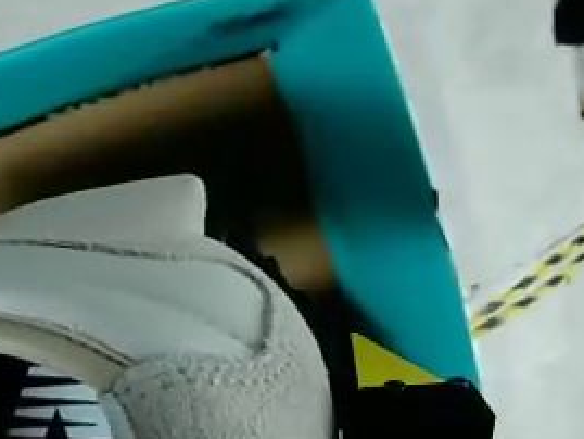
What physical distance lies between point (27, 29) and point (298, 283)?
1003mm

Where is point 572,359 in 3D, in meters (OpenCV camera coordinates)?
(1.126, 0.604, 1.570)

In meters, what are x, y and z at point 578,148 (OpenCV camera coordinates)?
(1.083, -0.246, 1.486)

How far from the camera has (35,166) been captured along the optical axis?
0.28 m

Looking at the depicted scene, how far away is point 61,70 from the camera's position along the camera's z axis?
0.18 metres

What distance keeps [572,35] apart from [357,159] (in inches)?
66.81

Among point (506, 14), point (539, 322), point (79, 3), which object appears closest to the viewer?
point (79, 3)

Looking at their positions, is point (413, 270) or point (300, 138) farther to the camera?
point (300, 138)

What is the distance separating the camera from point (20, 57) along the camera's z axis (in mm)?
147

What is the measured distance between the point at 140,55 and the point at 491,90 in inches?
54.00

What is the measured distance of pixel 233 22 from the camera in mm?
203

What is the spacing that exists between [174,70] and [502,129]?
4.377ft

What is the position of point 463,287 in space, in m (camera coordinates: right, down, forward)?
(0.526, 0.220, 1.349)

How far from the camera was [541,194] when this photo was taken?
1.43 metres

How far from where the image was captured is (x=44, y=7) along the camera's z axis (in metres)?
0.93

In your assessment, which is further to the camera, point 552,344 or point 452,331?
point 552,344

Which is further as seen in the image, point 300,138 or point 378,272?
point 300,138

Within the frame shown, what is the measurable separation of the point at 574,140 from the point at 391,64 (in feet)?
5.42

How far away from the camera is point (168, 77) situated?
29.2 centimetres

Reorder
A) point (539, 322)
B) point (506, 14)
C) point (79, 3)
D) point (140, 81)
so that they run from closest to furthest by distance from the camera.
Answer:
point (140, 81), point (79, 3), point (506, 14), point (539, 322)

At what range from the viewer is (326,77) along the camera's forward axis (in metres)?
0.24

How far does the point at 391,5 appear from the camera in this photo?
47.44 inches

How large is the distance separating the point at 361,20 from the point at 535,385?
68.92 inches
